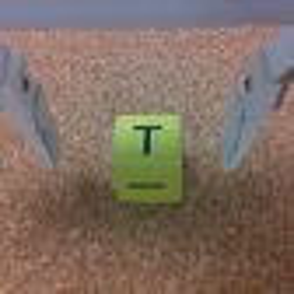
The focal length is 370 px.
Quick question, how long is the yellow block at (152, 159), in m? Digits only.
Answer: 0.044
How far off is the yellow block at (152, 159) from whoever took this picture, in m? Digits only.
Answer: 0.172
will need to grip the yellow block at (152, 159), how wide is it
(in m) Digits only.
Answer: 0.031
